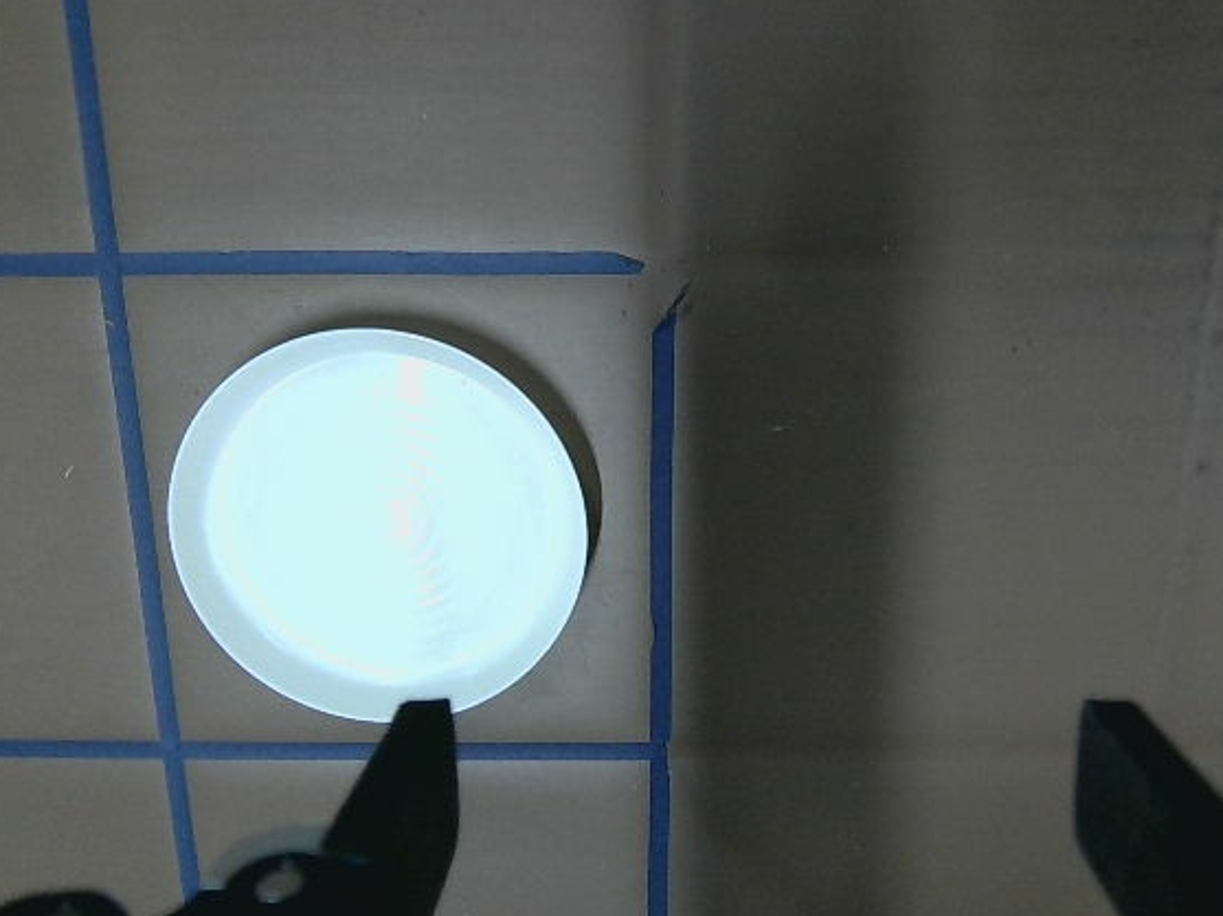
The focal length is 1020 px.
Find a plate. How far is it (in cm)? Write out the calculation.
Position in the image: (378, 510)
Endpoints: (174, 551), (580, 493)
Apparent size = √((580 - 174)² + (551 - 493)²) = 410 px
Physical size ≈ 18.6 cm
Distance = focal length × physical size / apparent size = 1020 × 18.6 / 410 = 46.3 cm
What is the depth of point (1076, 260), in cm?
43.0
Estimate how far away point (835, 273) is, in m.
0.433
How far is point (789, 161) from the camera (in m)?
0.421
